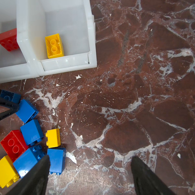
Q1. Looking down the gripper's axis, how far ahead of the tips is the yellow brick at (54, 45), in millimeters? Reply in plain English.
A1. For the fingertips to be even with the yellow brick at (54, 45), the arm must advance 201 mm.

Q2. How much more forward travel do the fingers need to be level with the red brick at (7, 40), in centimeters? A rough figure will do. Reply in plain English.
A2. The fingertips would draw even with the red brick at (7, 40) after a forward move of 21 cm.

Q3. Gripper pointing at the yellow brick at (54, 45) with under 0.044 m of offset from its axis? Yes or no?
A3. No

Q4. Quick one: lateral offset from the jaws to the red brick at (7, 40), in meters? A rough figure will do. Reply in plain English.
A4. Relative to the jaws, the side-to-side position of the red brick at (7, 40) is 0.18 m to the left.

